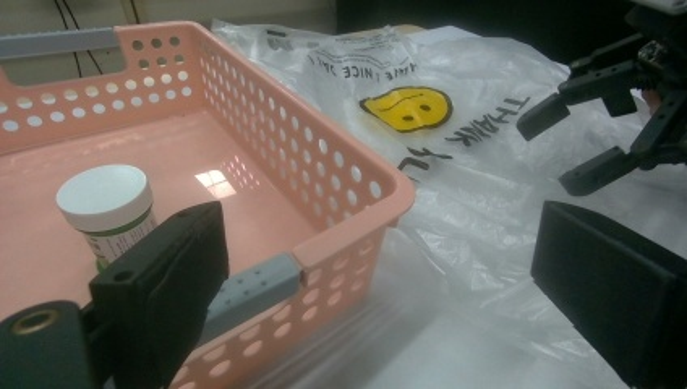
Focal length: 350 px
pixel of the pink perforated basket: x=324, y=170
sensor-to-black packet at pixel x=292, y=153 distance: black packet not visible
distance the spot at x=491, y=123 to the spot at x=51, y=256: 0.392 m
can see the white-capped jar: yes
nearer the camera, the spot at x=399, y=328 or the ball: not in view
